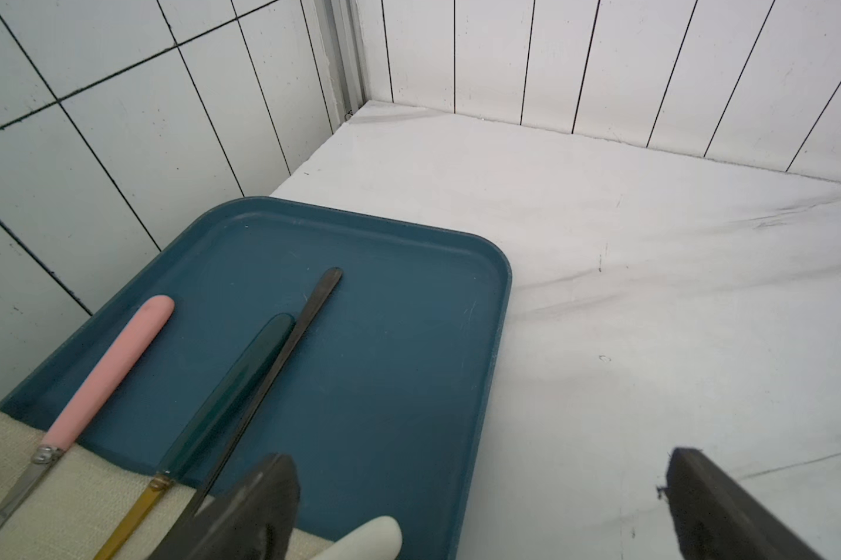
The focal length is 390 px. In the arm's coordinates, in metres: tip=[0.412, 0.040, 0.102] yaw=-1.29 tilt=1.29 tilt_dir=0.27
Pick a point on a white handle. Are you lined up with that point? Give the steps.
White handle: at (357, 552)
Spot straight below the gripper: (454, 558)
Error right in the picture ≈ -0.040 m
Error up in the picture ≈ 0.002 m
Picture right, in the arm's axes = (cos(yaw), sin(yaw)) = (cos(-1.29), sin(-1.29)) = (0.277, -0.961)
Picture up, in the arm's axes = (-sin(yaw), cos(yaw)) = (0.961, 0.277)
Move = error right × picture right + error up × picture up = -0.040 × (0.277, -0.961) + 0.002 × (0.961, 0.277) = (-0.009, 0.039) m
Target = tip + move = (0.412, 0.040) + (-0.009, 0.039) = (0.403, 0.079) m
Length of the move = √((-0.009)² + 0.039²) = 0.040 m
Lined up (within 0.02 m)? 0.040 ≥ 0.02, so no
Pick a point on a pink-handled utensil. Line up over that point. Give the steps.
Pink-handled utensil: at (118, 370)
Spot straight below the gripper: (454, 558)
Error right in the picture ≈ -0.179 m
Error up in the picture ≈ 0.075 m
Picture right, in the arm's axes = (cos(yaw), sin(yaw)) = (cos(-1.29), sin(-1.29)) = (0.277, -0.961)
Picture up, in the arm's axes = (-sin(yaw), cos(yaw)) = (0.961, 0.277)
Move = error right × picture right + error up × picture up = -0.179 × (0.277, -0.961) + 0.075 × (0.961, 0.277) = (0.022, 0.193) m
Target = tip + move = (0.412, 0.040) + (0.022, 0.193) = (0.434, 0.233) m
Length of the move = √(0.022² + 0.193²) = 0.194 m
Lined up to begin with (within 0.02 m)? 0.194 ≥ 0.02, so no
